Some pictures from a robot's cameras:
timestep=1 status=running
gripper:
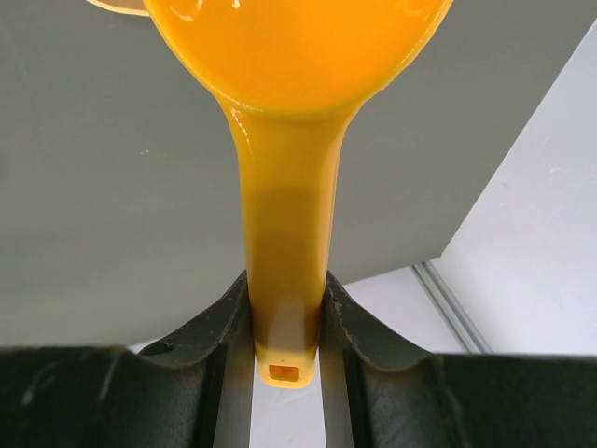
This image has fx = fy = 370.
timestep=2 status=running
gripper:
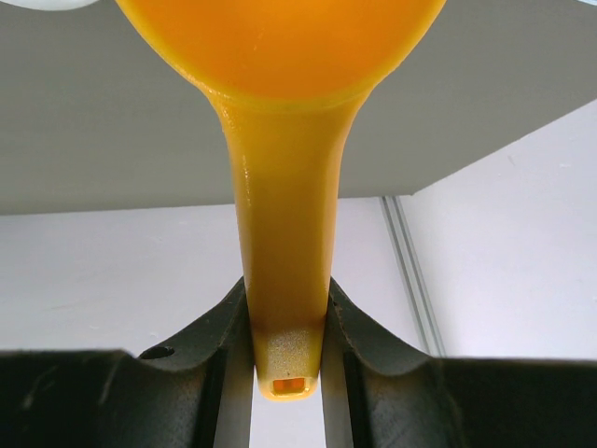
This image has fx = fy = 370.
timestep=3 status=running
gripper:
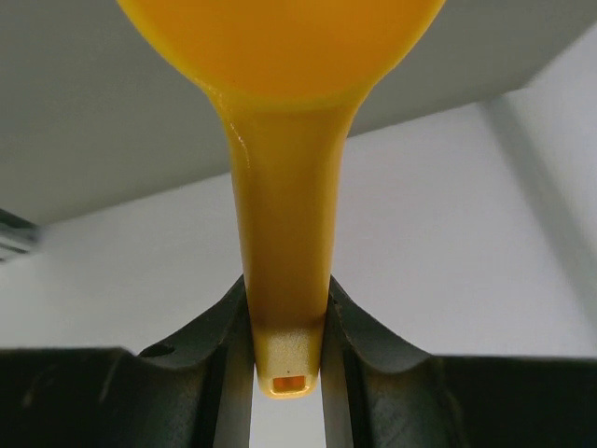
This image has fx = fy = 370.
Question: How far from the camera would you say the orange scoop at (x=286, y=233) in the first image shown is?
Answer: 10 centimetres

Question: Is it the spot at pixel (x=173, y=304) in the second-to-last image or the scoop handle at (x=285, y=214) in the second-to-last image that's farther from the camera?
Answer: The spot at pixel (x=173, y=304) in the second-to-last image

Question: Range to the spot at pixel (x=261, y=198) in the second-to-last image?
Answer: 8 centimetres

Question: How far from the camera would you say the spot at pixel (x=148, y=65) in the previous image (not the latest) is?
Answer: 24 centimetres

